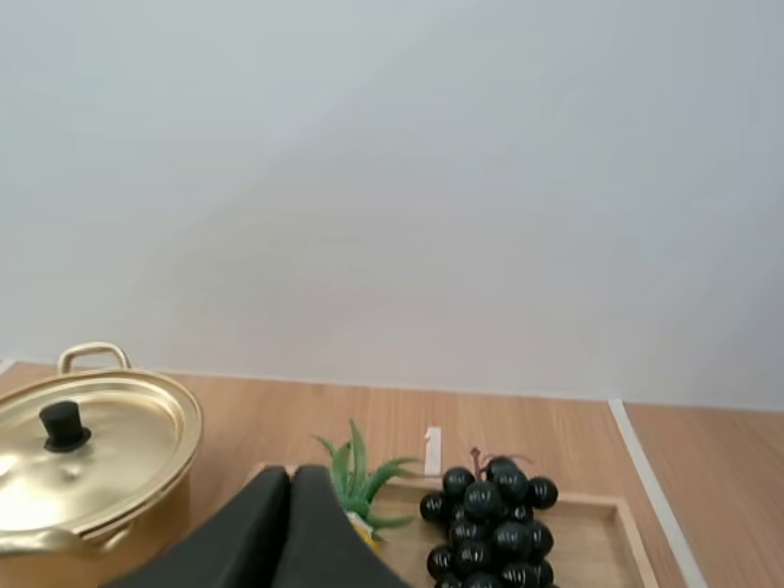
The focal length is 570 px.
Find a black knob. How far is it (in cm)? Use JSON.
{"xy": [60, 418], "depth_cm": 34.1}
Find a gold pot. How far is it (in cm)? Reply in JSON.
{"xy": [57, 488], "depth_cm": 32.5}
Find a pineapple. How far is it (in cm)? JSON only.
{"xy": [358, 485], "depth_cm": 34.4}
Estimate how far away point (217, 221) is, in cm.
48.3
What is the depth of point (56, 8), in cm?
41.2
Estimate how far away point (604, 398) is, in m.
0.514
